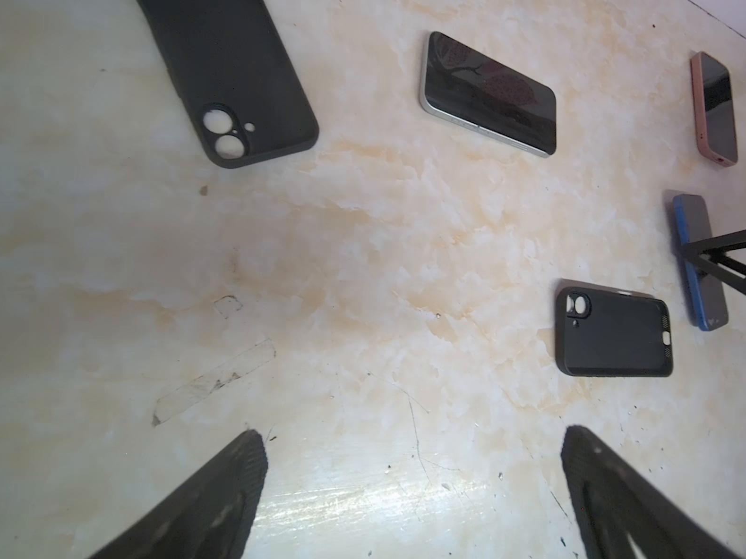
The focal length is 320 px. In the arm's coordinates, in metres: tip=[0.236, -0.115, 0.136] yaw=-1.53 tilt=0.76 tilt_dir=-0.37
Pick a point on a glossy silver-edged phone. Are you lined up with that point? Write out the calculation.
Glossy silver-edged phone: at (474, 91)
Going straight down, the gripper lands at: (341, 393)
Gap right in the picture ≈ 0.104 m
Gap up in the picture ≈ 0.235 m
Picture right, in the arm's axes = (cos(yaw), sin(yaw)) = (cos(-1.53), sin(-1.53)) = (0.041, -0.999)
Picture up, in the arm's axes = (-sin(yaw), cos(yaw)) = (0.999, 0.041)
Move = gap right × picture right + gap up × picture up = 0.104 × (0.041, -0.999) + 0.235 × (0.999, 0.041) = (0.239, -0.094) m
Target = tip + move = (0.236, -0.115) + (0.239, -0.094) = (0.475, -0.209) m
Length of the move = √(0.239² + (-0.094)²) = 0.257 m
Lined up (within 0.02 m)? 0.257 ≥ 0.02, so no
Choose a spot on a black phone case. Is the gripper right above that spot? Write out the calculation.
Black phone case: at (232, 71)
Going straight down, the gripper lands at: (341, 393)
Gap right in the picture ≈ -0.083 m
Gap up in the picture ≈ 0.197 m
Picture right, in the arm's axes = (cos(yaw), sin(yaw)) = (cos(-1.53), sin(-1.53)) = (0.041, -0.999)
Picture up, in the arm's axes = (-sin(yaw), cos(yaw)) = (0.999, 0.041)
Move = gap right × picture right + gap up × picture up = -0.083 × (0.041, -0.999) + 0.197 × (0.999, 0.041) = (0.193, 0.091) m
Target = tip + move = (0.236, -0.115) + (0.193, 0.091) = (0.429, -0.024) m
Length of the move = √(0.193² + 0.091²) = 0.213 m
Lined up (within 0.02 m)? 0.213 ≥ 0.02, so no
